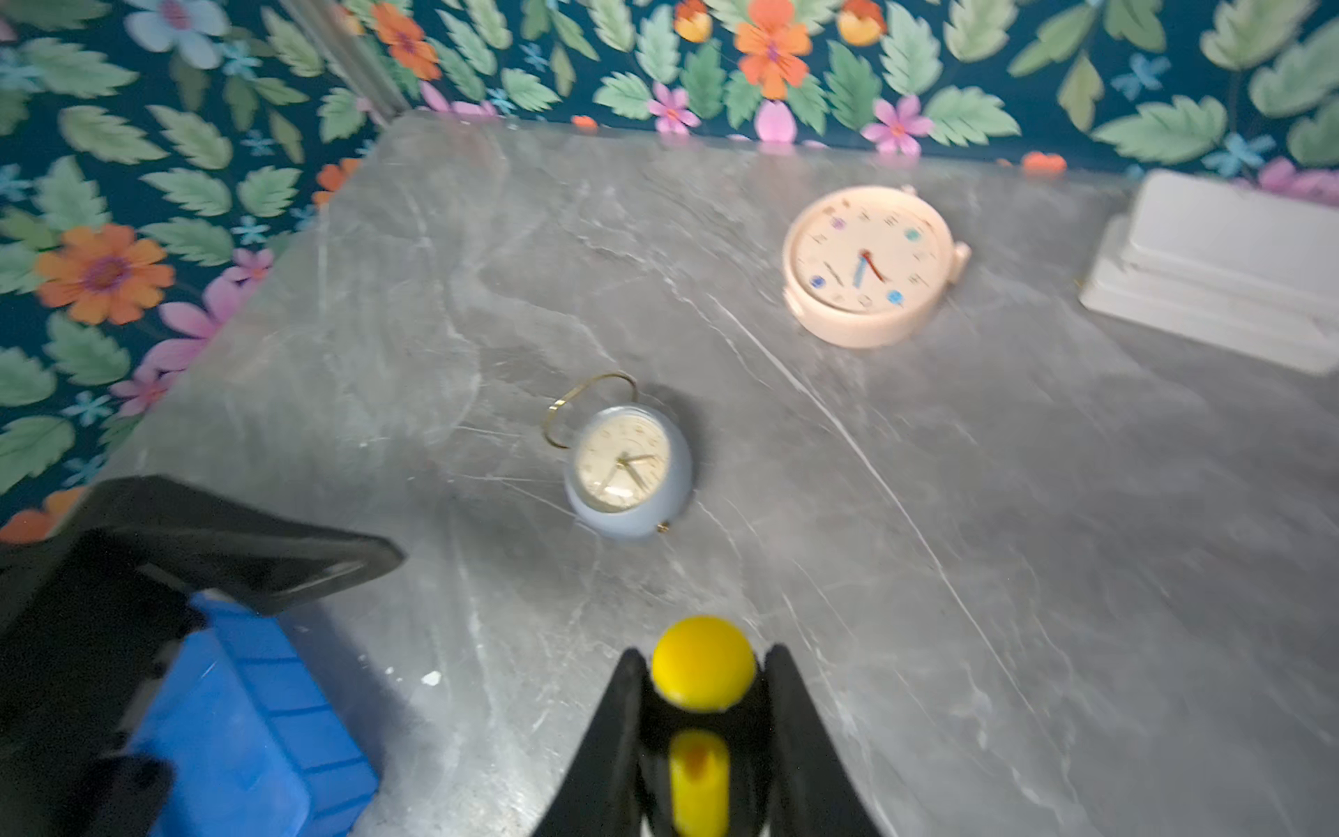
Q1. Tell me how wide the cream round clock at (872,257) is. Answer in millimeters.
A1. ~128 millimeters

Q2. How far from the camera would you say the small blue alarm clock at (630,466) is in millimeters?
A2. ~306 millimeters

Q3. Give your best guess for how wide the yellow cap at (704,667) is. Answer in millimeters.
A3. ~17 millimeters

